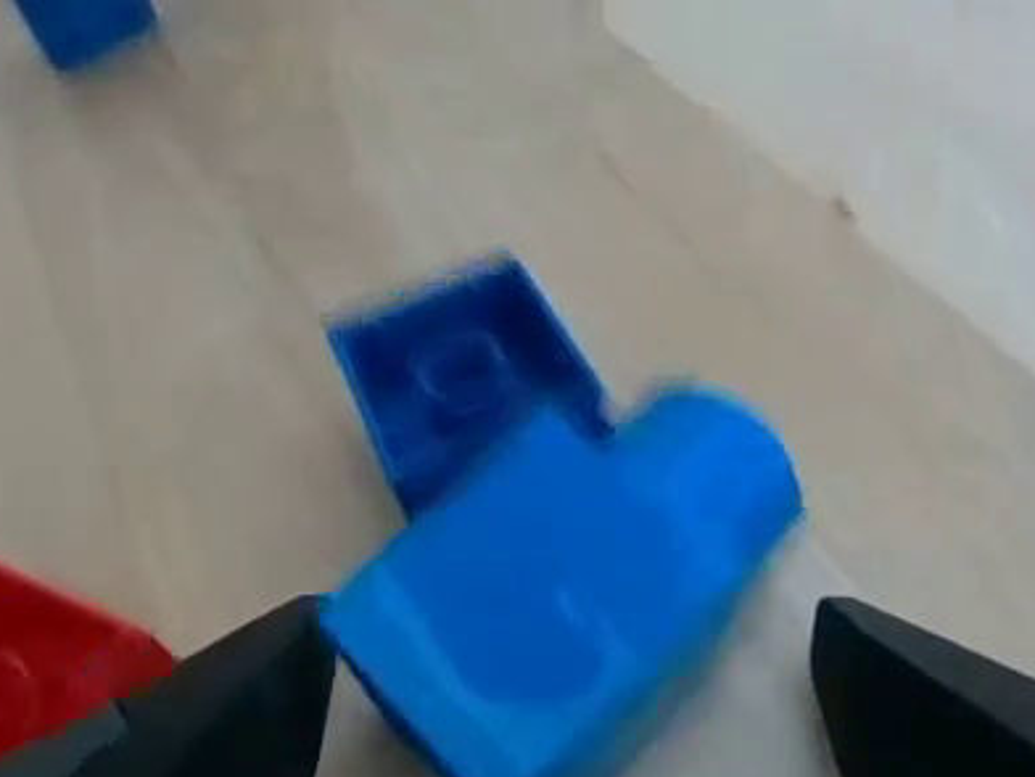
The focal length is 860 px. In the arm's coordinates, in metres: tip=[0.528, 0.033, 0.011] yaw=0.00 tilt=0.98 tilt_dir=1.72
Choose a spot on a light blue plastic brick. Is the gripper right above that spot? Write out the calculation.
Light blue plastic brick: pixel (553, 622)
Going straight down, the gripper lands at: (574, 624)
Gap right in the picture ≈ 0.000 m
Gap up in the picture ≈ -0.008 m
Picture right, in the arm's axes = (cos(yaw), sin(yaw)) = (cos(0.00), sin(0.00)) = (1.000, 0.000)
Picture up, in the arm's axes = (-sin(yaw), cos(yaw)) = (0.000, 1.000)
Move = gap right × picture right + gap up × picture up = 0.000 × (1.000, 0.000) + (-0.008) × (0.000, 1.000) = (0.000, -0.008) m
Goal = tip + move = (0.528, 0.033) + (0.000, -0.008) = (0.528, 0.025) m
Length of the move = √(0.000² + (-0.008)²) = 0.008 m
Lined up (within 0.02 m)? 0.008 < 0.02, so yes
